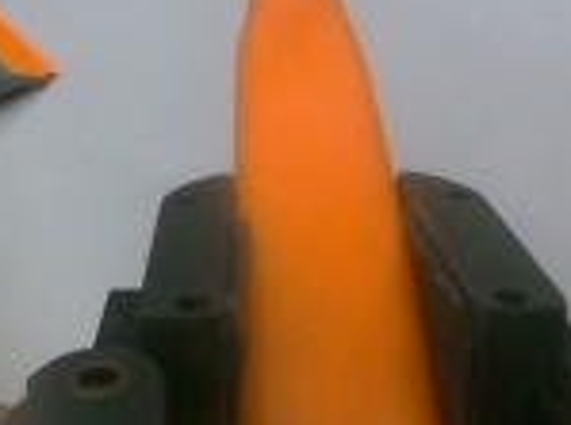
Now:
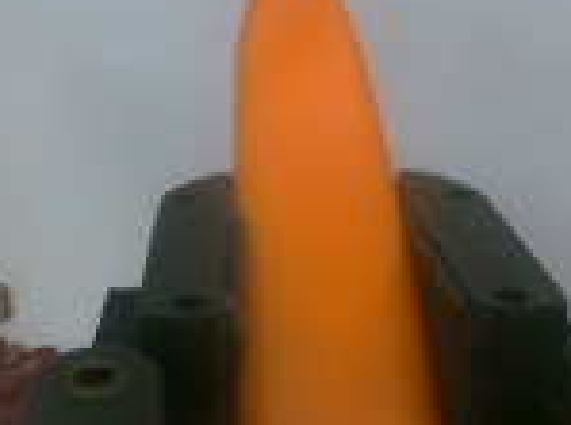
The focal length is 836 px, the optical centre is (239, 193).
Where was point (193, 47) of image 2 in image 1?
hidden
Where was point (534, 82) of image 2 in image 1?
out of view
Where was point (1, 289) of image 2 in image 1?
hidden
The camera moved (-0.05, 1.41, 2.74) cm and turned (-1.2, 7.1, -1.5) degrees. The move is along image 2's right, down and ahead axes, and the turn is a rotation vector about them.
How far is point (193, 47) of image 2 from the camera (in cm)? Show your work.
In image 1: hidden, so can't triangulate
Estimated depth: about 25.2 cm
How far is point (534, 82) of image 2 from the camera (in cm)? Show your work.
In image 1: out of view, so can't triangulate
Estimated depth: about 23.1 cm
